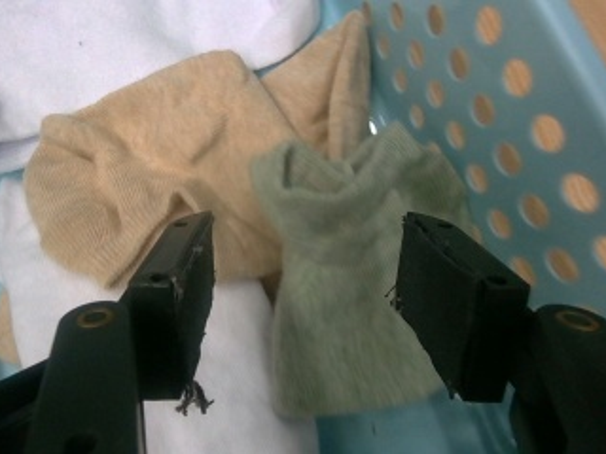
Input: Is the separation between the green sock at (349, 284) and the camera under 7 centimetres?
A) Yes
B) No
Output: B)
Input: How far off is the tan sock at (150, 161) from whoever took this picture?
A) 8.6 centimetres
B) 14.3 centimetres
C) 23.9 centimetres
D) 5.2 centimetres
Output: B)
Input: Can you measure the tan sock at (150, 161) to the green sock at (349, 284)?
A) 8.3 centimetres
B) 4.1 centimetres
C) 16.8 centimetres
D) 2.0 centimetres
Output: A)
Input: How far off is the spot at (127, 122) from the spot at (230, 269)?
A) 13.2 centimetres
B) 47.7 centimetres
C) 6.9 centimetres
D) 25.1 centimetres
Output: C)
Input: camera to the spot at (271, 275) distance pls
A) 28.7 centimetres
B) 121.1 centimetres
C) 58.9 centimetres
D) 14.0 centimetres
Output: D)
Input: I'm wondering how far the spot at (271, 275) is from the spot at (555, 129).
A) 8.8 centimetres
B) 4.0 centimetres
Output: A)
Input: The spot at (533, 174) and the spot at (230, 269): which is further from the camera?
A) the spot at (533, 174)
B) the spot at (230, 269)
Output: B)
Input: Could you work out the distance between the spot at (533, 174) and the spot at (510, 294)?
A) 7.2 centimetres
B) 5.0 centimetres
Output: B)
